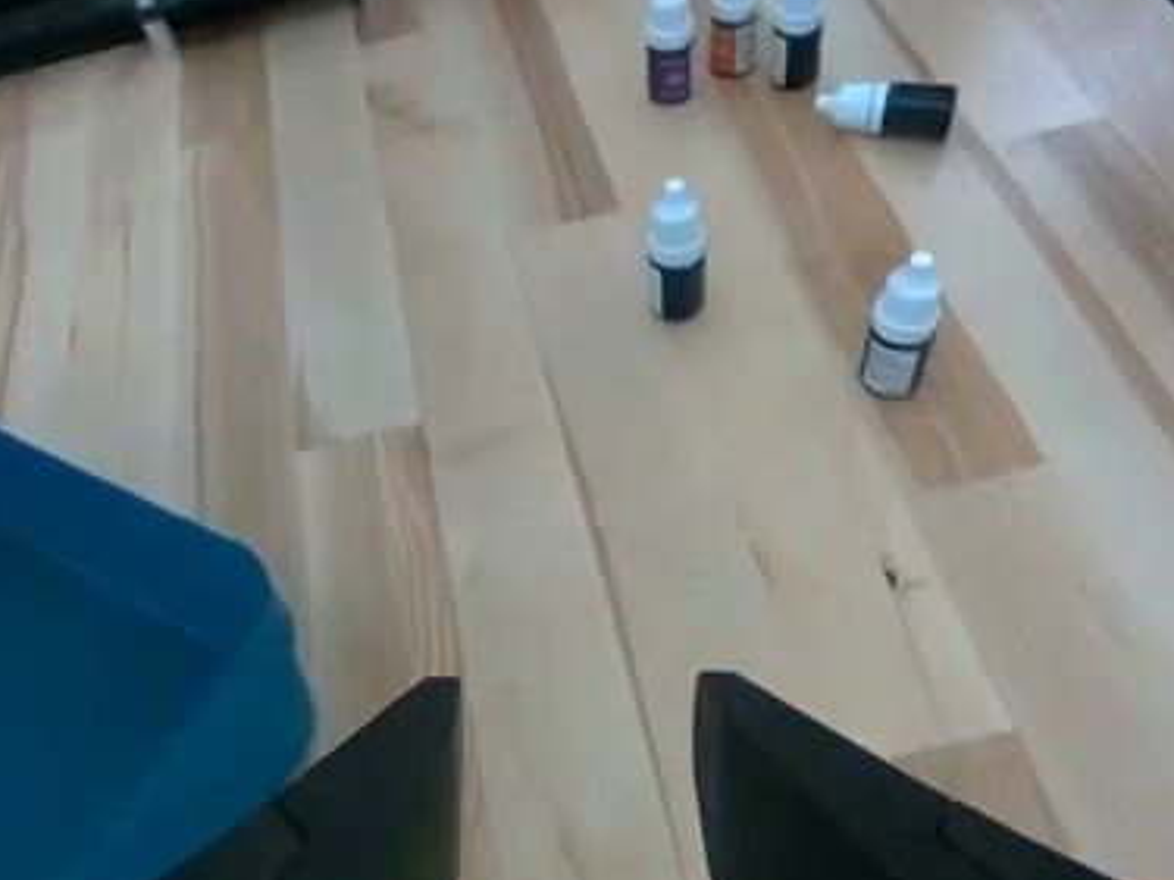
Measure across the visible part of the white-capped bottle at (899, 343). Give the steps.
True size ≈ 4.5 cm
Opposite edges: (887, 395), (922, 252)
Apparent size = √((922 - 887)² + (395 - 252)²) = 147 px
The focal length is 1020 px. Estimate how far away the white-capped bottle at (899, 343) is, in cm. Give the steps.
Distance from the camera = focal length × true size / apparent size = 1020 × 4.5 / 147 = 31.2 cm
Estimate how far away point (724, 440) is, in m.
0.316
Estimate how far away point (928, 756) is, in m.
0.252
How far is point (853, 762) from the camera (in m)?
0.082
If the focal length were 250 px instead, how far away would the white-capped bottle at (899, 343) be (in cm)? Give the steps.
Distance from the camera = focal length × true size / apparent size = 250 × 4.5 / 147 = 7.7 cm
